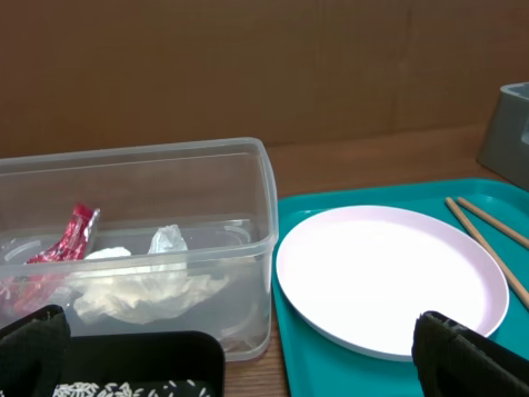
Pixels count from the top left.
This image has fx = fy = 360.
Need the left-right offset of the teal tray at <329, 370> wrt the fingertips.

Right: 6.3 centimeters

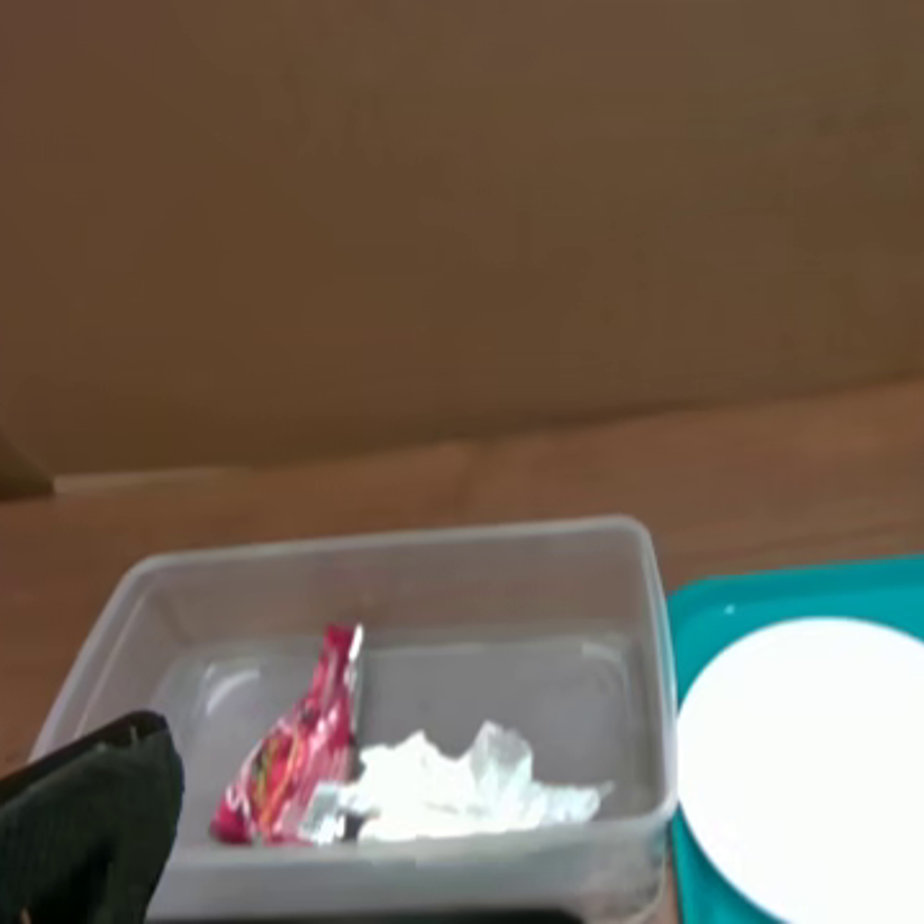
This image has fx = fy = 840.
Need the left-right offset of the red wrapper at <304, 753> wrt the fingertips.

Left: 15.9 centimeters

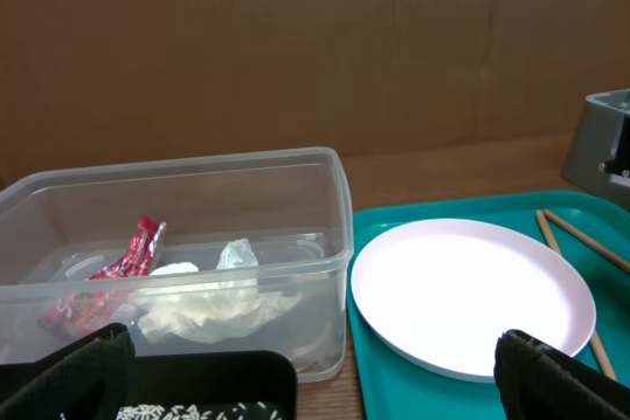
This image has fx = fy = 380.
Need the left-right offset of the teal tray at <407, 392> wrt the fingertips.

Right: 6.3 centimeters

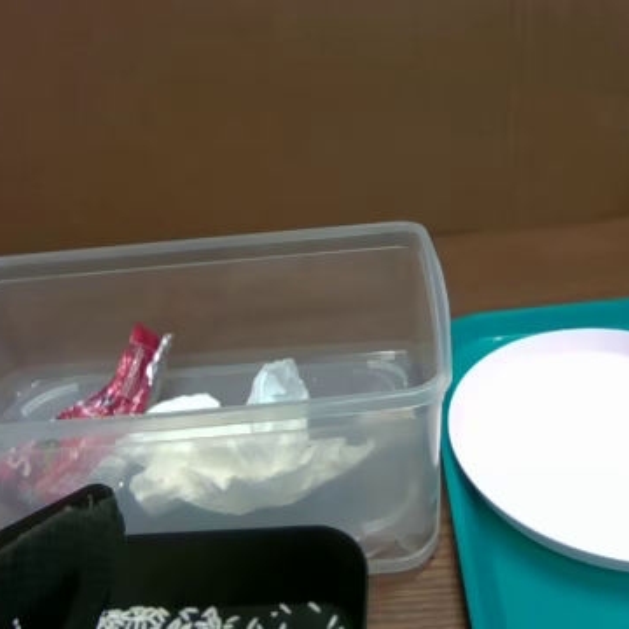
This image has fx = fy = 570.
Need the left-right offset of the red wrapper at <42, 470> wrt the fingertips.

Left: 14.7 centimeters

